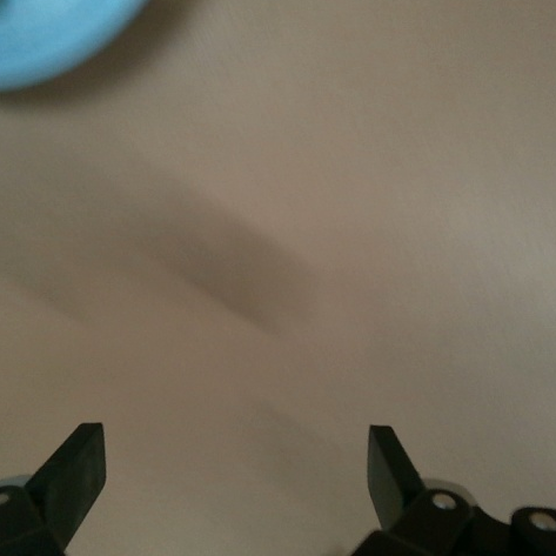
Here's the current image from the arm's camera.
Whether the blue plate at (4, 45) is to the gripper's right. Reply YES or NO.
NO.
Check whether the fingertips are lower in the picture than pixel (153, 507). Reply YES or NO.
NO.
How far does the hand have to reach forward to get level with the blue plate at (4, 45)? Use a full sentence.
Along the tool axis, the blue plate at (4, 45) sits beyond the tool tip by 1.6 in.
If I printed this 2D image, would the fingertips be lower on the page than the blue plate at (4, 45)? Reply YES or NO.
YES.
